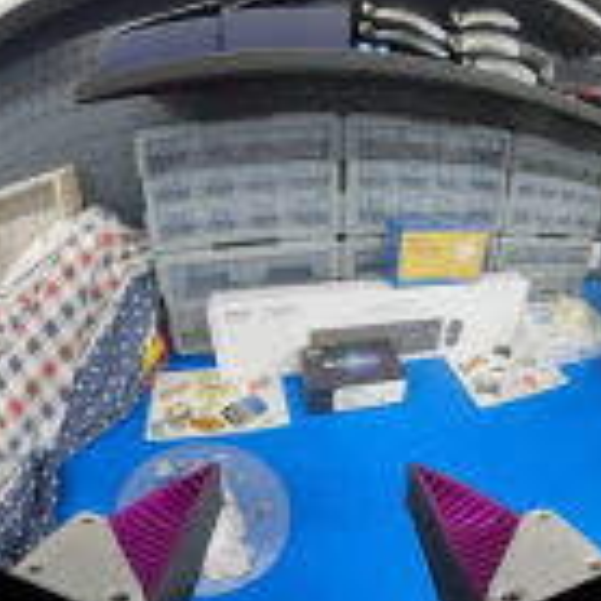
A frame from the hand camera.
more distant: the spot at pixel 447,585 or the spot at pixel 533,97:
spot at pixel 533,97
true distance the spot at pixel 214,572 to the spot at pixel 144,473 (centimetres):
17.1
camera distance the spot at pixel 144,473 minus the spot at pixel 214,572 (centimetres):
11.5
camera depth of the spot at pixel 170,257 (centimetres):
54.6
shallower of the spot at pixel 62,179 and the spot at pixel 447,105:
spot at pixel 62,179
